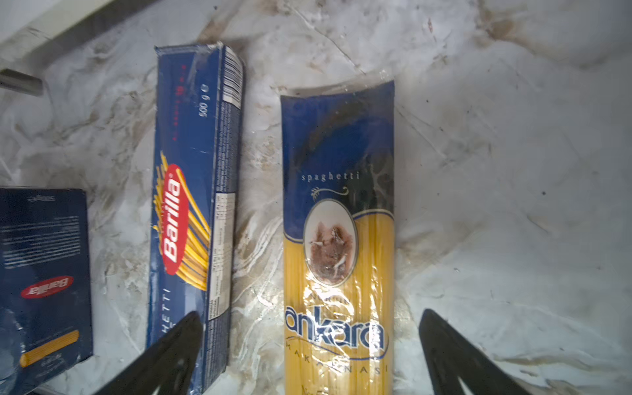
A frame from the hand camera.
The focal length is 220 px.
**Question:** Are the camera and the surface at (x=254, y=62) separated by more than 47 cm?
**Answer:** No

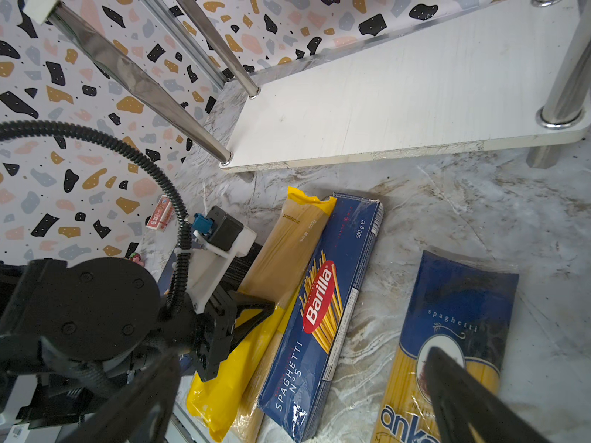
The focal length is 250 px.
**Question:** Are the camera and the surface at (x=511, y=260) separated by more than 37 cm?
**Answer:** No

